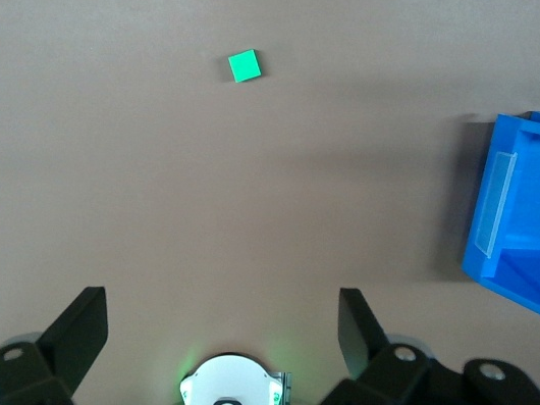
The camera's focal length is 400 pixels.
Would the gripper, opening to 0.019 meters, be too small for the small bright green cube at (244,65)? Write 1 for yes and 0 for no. 1
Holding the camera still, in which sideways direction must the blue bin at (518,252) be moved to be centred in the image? Left.
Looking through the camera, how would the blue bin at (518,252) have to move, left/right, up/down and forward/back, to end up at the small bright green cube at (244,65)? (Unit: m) 0.434 meters left, 0.270 meters up, 0.098 meters back.
